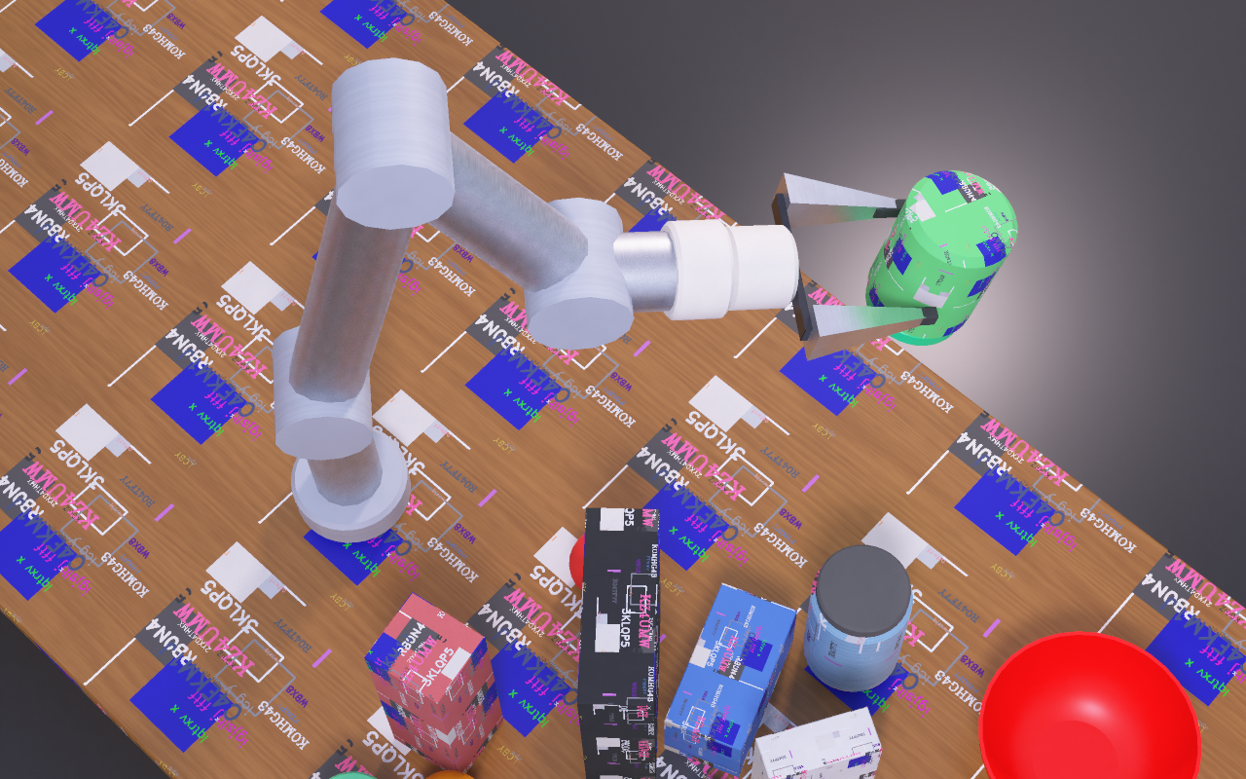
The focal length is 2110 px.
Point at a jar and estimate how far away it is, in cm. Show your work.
Location: (942, 252)
Edges: (889, 233), (989, 285)
Size in the image = sqrt((989 - 889)^2 + (285 - 233)^2) = 113 px
Actual size ≈ 8.4 cm
Depth = focal length * actual size / size in the image = 2110 * 8.4 / 113 = 156.8 cm
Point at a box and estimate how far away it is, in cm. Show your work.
Location: (729, 680)
Edges: (697, 760), (761, 598)
Size in the image = sqrt((761 - 697)^2 + (760 - 598)^2) = 174 px
Actual size ≈ 14.3 cm
Depth = focal length * actual size / size in the image = 2110 * 14.3 / 174 = 173.4 cm
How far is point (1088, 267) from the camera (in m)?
2.727
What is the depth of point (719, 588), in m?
1.753
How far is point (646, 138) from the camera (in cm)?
283.2
